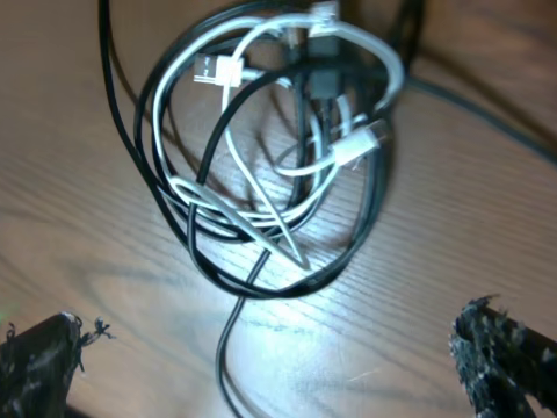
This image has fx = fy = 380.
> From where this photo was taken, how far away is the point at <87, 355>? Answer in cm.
31.5 centimeters
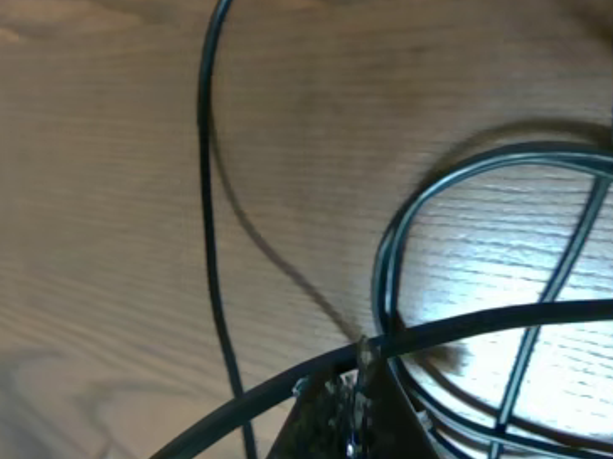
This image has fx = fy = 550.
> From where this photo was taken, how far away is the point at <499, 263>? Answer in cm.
18.4 centimeters
